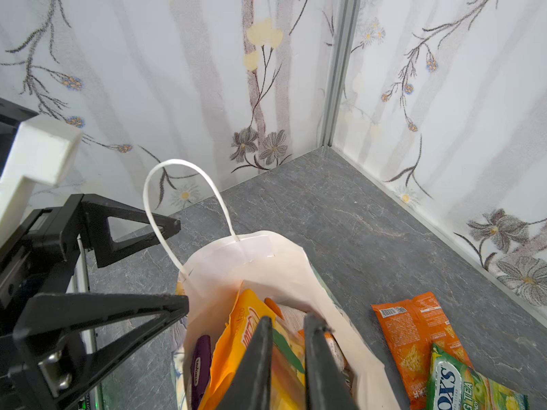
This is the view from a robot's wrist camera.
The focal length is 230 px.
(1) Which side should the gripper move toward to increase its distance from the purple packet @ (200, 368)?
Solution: right
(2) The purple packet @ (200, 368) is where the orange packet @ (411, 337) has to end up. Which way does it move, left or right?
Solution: left
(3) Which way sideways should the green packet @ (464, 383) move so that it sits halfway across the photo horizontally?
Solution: left
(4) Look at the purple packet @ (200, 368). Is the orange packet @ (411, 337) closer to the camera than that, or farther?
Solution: farther
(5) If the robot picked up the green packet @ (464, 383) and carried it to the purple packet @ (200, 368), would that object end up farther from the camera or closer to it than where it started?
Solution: closer
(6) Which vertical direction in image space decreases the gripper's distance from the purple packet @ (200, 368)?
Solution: down
